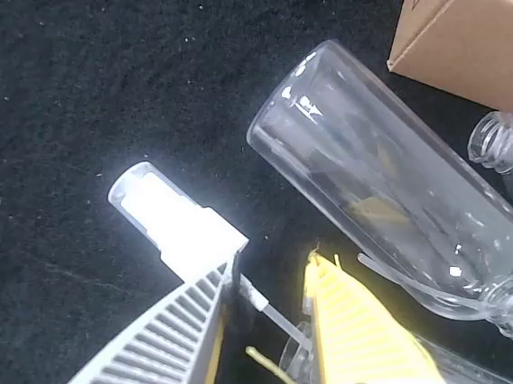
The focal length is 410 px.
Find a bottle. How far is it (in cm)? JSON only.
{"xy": [388, 180], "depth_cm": 12.3}
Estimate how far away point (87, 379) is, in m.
0.072
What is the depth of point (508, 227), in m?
0.119
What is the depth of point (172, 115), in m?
0.150
